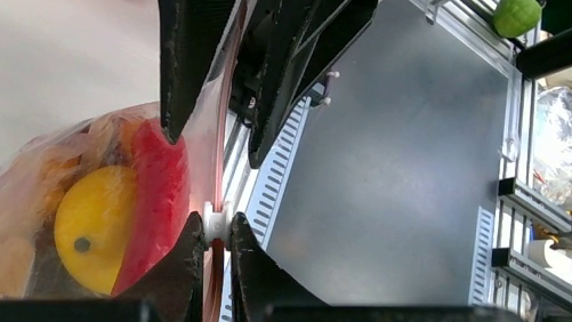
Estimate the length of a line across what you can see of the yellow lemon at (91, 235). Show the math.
True size: about 7.0 cm
Opposite edges: (81, 285), (105, 166)
Apparent size = sqrt((105 - 81)^2 + (285 - 166)^2) = 121 px
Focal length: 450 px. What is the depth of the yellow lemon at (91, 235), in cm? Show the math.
Depth = focal length * true size / apparent size = 450 * 7.0 / 121 = 26.0 cm
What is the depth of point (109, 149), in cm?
27.0
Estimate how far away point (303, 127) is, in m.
0.575
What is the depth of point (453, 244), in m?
0.647
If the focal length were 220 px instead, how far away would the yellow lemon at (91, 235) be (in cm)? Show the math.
Depth = focal length * true size / apparent size = 220 * 7.0 / 121 = 12.7 cm
